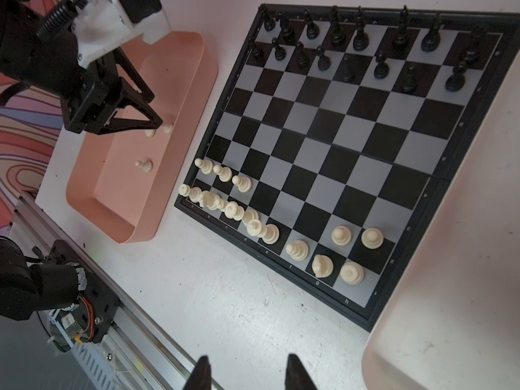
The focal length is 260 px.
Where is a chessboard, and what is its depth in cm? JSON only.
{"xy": [358, 95], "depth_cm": 23.5}
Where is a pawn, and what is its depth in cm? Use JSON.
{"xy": [383, 68], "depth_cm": 22.2}
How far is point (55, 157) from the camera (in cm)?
52.5
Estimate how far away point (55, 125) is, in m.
0.568
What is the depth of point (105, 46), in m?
0.229
